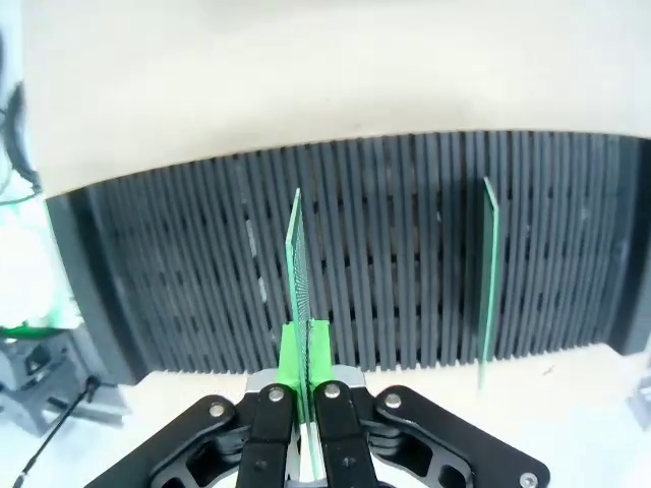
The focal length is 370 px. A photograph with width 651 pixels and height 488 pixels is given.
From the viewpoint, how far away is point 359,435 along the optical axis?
8.3 cm

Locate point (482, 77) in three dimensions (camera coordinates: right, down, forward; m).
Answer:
(0.103, -0.116, 0.209)

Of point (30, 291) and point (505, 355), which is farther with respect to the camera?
point (30, 291)

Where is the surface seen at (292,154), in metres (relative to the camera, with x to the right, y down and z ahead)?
(-0.021, -0.061, 0.220)

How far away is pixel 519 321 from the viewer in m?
0.252

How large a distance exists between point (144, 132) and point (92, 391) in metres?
1.904

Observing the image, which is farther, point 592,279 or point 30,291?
point 30,291

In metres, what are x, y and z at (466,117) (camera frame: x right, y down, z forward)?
(0.093, -0.090, 0.221)

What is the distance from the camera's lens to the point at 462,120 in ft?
0.727

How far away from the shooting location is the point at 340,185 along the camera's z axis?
228 mm

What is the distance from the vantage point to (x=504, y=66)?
20.4 cm

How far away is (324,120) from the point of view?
0.231 m

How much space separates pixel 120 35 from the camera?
0.704 ft

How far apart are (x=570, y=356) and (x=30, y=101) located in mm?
556

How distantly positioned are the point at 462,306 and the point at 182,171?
0.712ft

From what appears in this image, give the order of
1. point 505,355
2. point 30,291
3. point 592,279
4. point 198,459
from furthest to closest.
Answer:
point 30,291, point 505,355, point 592,279, point 198,459

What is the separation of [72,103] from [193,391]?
29.2 centimetres

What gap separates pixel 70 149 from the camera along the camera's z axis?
252 millimetres

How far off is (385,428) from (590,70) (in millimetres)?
272

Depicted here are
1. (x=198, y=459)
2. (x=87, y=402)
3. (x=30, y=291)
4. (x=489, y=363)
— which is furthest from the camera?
(x=87, y=402)

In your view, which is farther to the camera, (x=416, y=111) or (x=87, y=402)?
(x=87, y=402)

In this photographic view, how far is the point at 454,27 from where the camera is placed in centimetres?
19.8

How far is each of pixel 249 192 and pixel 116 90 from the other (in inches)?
5.57
